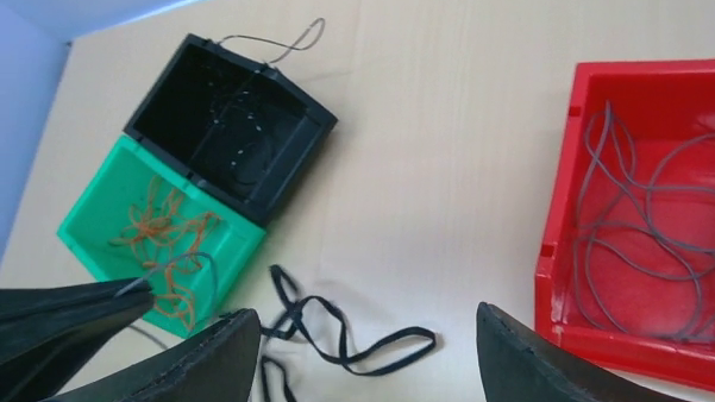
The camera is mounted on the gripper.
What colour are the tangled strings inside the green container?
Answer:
The tangled strings inside the green container are orange.
How far forward is the black bin at x=299, y=146, measured from the fingertips along where the gripper points? A rough figure will do.
Answer:
The along-axis distance from the fingertips to the black bin at x=299, y=146 works out to 263 mm.
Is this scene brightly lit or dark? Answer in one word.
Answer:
Bright
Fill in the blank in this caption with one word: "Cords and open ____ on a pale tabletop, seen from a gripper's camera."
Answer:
Bins
